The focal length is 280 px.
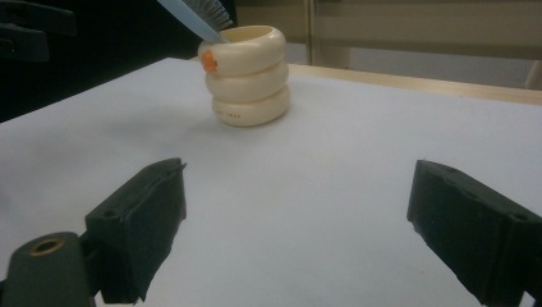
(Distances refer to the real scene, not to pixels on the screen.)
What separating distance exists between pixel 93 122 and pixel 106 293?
16.08 inches

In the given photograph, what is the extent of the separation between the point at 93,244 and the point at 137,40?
2.425 ft

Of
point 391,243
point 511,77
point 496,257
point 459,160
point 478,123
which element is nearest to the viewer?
point 496,257

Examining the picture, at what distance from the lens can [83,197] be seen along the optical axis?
0.27 m

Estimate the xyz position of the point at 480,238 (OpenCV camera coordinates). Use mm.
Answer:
(51, 21, 67)

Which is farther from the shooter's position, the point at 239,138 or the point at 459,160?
the point at 239,138

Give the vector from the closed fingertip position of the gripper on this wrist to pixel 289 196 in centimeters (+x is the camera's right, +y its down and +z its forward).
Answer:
(0.8, 3.1, 12.8)

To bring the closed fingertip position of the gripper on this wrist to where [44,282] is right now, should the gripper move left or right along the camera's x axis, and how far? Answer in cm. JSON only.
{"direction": "left", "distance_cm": 4.9}

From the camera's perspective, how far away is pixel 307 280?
0.18 metres

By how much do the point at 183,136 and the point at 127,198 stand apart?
0.938 feet

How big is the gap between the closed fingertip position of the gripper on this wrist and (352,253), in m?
0.11

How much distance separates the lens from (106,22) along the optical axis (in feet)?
2.03

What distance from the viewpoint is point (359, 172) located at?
0.839 feet

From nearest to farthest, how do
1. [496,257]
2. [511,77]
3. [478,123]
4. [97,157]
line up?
1. [496,257]
2. [478,123]
3. [97,157]
4. [511,77]

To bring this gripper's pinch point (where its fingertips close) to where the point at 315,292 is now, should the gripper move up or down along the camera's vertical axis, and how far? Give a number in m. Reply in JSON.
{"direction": "down", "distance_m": 0.080}

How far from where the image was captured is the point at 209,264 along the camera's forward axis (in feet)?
0.64

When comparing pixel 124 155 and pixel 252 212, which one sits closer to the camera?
pixel 252 212

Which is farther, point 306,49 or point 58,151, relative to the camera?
point 306,49

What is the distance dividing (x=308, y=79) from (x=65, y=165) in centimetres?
34.7

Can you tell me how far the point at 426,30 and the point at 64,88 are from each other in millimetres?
1575

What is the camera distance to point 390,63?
5.321ft

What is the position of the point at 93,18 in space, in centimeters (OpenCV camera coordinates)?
(-38.4, -29.3, 59.9)

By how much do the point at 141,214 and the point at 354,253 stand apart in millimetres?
161

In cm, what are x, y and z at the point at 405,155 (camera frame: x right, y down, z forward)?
(13.0, 0.2, 26.7)

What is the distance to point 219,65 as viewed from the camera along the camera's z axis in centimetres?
29.6

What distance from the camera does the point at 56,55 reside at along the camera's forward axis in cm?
57.6

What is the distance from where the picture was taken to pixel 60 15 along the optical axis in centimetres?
30.0
